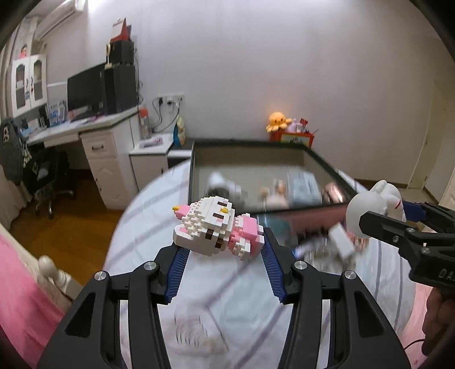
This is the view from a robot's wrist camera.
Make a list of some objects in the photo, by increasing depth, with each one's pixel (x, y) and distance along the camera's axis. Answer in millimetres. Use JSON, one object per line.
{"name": "black storage box", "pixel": [252, 165], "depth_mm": 402}
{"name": "white wall cabinet", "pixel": [107, 151], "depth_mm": 957}
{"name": "black speaker", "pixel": [120, 91], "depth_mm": 958}
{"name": "orange octopus plush", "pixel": [277, 120], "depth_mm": 1217}
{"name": "red box", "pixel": [306, 138], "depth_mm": 1238}
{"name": "plastic bottle", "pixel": [145, 129], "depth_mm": 1286}

